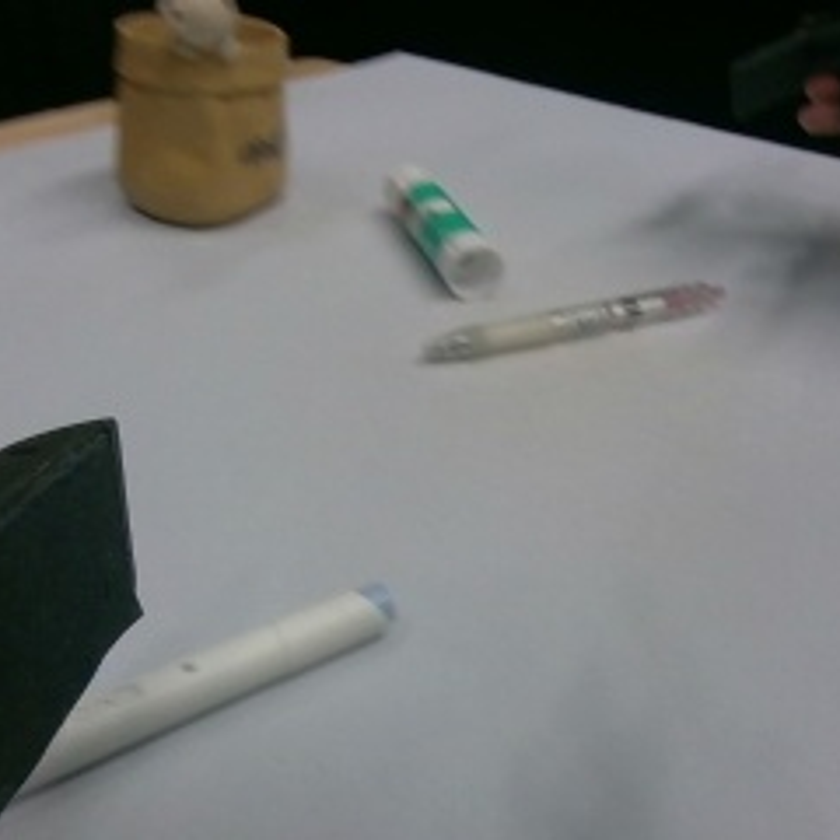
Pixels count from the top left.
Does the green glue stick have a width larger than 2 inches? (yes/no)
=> no
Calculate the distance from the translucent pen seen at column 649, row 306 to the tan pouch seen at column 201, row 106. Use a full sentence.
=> The translucent pen seen at column 649, row 306 and the tan pouch seen at column 201, row 106 sit about 8.3 inches from each other.
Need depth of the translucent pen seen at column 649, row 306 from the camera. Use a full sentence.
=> The translucent pen seen at column 649, row 306 sits 12.6 inches from the camera.
